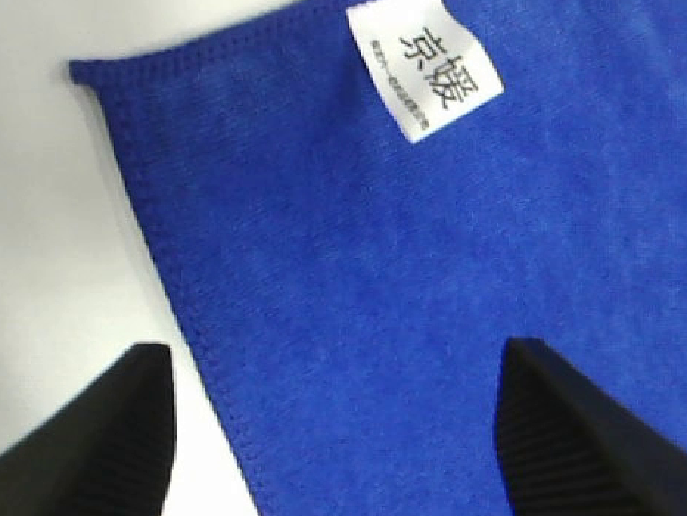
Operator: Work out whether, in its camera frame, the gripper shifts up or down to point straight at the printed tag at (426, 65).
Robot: up
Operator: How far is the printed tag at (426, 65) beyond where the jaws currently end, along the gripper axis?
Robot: 6.8 cm
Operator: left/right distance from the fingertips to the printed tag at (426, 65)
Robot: right by 2.2 cm
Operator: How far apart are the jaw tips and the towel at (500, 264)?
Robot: 9.6 cm
